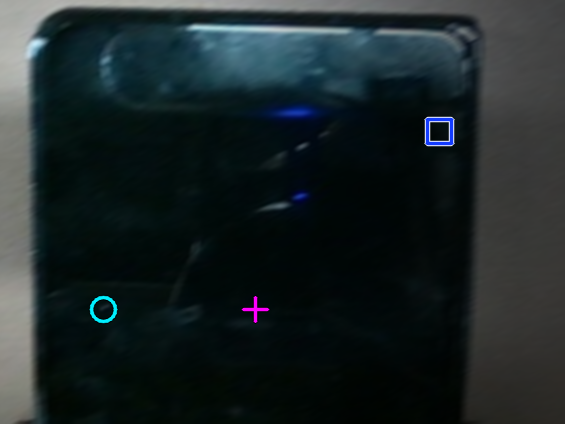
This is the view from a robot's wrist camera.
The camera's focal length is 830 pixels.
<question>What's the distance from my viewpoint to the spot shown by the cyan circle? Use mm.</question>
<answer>134 mm</answer>
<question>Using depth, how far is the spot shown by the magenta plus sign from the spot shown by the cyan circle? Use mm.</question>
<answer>24 mm</answer>
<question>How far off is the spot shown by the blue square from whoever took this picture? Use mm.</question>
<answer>126 mm</answer>
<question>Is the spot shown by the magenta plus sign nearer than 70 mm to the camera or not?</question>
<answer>no</answer>
